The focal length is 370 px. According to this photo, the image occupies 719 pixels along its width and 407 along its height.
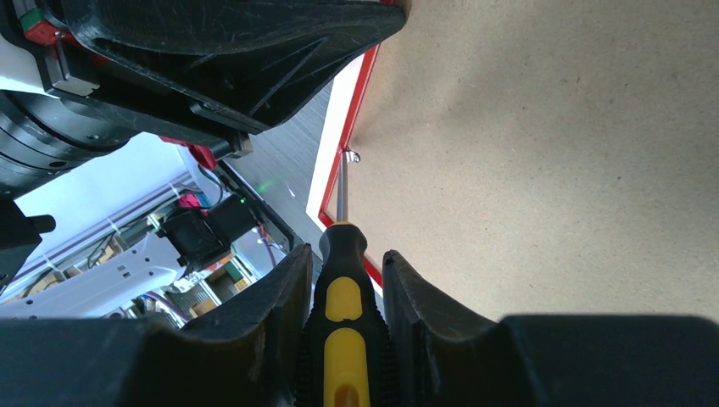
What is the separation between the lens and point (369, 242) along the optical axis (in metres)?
0.325

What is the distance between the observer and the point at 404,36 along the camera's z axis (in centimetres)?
16.8

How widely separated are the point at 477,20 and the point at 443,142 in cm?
6.3

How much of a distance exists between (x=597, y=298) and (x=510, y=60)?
0.383 feet

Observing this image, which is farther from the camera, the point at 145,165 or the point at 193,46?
the point at 145,165

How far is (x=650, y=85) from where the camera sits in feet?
0.358

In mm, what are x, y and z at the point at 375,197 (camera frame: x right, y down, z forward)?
(15, -7, 272)

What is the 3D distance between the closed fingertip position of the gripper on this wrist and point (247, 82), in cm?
8.1

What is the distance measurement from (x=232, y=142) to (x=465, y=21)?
0.111 meters

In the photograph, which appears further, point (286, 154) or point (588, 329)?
point (286, 154)

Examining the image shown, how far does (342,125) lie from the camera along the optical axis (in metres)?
0.239

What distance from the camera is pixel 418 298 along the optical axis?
0.267 ft

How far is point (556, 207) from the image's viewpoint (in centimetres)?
15.8

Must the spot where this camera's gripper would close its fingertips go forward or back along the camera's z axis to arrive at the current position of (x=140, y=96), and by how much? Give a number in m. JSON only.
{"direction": "back", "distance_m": 0.027}

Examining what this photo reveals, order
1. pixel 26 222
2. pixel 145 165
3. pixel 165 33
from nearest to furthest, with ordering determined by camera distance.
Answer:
1. pixel 165 33
2. pixel 26 222
3. pixel 145 165

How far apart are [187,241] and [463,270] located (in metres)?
0.390

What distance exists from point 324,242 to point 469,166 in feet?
0.294

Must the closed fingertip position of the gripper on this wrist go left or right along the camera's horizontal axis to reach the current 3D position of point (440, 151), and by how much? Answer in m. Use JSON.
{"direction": "right", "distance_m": 0.048}

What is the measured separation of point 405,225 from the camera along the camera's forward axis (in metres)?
0.261

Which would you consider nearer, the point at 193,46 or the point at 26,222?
the point at 193,46

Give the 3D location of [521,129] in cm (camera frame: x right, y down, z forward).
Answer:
(6.8, -3.2, 15.0)

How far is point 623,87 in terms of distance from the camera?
11.5cm

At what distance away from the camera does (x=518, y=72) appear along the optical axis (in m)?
0.137

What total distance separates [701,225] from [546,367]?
0.437ft

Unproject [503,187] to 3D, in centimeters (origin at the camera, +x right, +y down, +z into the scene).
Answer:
(7.1, -1.0, 17.4)

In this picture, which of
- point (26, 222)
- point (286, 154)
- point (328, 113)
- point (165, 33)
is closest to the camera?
point (165, 33)

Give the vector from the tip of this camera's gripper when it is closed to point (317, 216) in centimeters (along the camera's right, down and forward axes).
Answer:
(-3.4, -1.0, 20.9)
